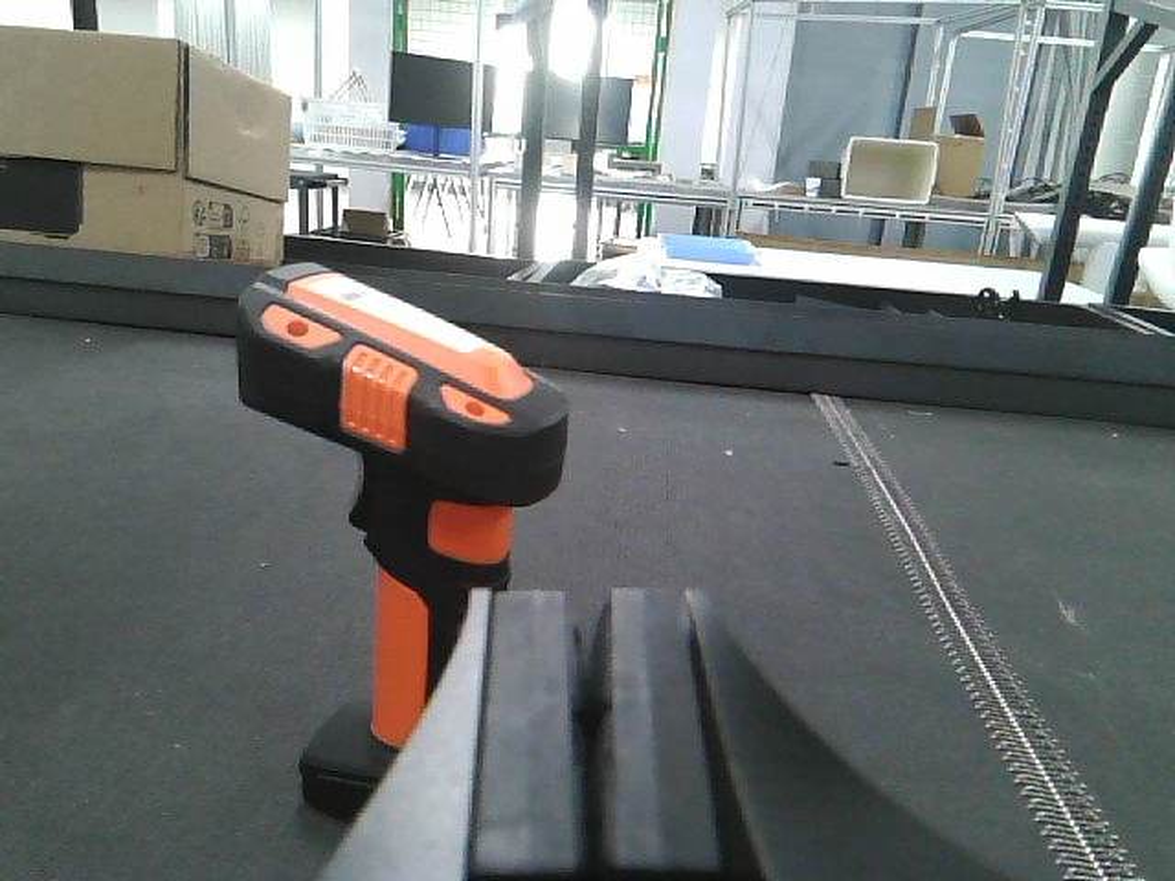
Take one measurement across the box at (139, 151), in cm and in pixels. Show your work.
True span ≈ 21.8 cm
Endpoints: (132, 252), (149, 38)
Apparent span = √((149 − 132)² + (252 − 38)²) = 215 px
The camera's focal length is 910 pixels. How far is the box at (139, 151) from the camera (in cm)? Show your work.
Depth = focal length × true span ÷ apparent span = 910 × 21.8 ÷ 215 = 92.3 cm
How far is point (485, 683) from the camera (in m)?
0.098
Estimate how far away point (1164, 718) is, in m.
0.428
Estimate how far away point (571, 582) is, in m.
0.512
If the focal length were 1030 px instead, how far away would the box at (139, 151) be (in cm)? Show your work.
Depth = focal length × true span ÷ apparent span = 1030 × 21.8 ÷ 215 = 104.4 cm
